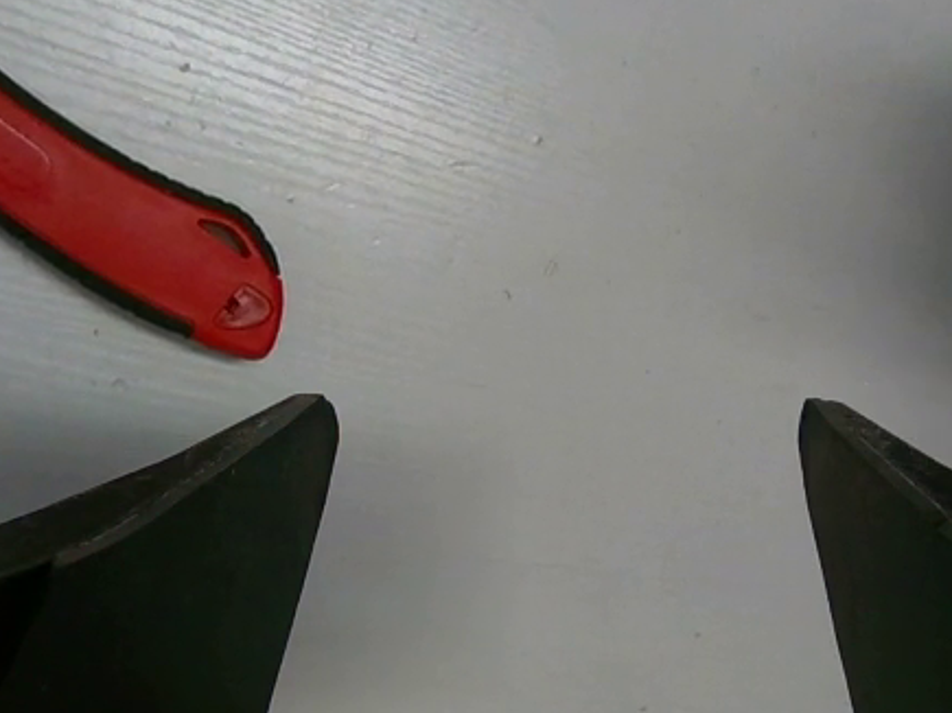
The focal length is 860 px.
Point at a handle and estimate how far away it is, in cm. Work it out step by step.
Pixel: (160, 248)
Edge pixels: (40, 250), (107, 147)
Apparent span = sqrt((107 - 40)^2 + (250 - 147)^2) = 123 px
True span: about 3.1 cm
Depth = focal length * true span / apparent span = 860 * 3.1 / 123 = 21.7 cm
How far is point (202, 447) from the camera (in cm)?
11.6
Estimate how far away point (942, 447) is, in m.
0.439
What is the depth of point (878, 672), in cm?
11.0
